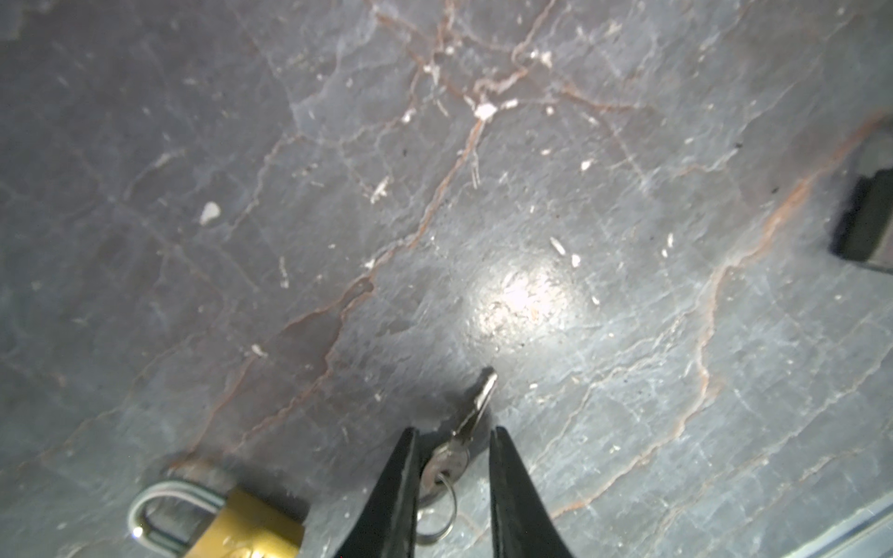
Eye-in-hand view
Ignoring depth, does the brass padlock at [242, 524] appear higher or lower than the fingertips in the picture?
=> The brass padlock at [242, 524] is lower in the picture.
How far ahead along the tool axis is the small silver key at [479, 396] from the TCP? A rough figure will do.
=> About 1 centimetre.
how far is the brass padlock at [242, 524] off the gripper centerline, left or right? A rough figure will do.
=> 6 centimetres left.
